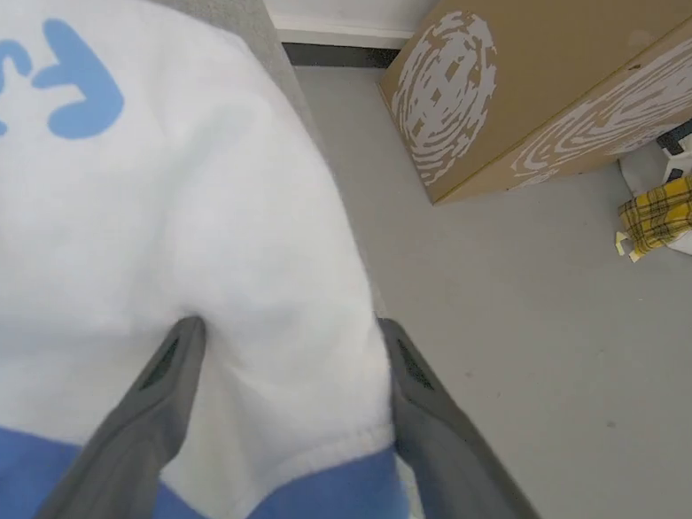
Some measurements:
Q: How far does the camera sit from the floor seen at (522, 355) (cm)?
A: I'd estimate 67.5 cm.
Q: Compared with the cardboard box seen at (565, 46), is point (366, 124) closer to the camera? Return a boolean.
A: false
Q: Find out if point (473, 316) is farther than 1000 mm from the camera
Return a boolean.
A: false
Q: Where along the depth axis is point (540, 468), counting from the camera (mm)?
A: It's 609 mm away.
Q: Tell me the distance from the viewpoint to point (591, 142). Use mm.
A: Somewhere near 713 mm.
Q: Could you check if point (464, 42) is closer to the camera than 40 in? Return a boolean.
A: true
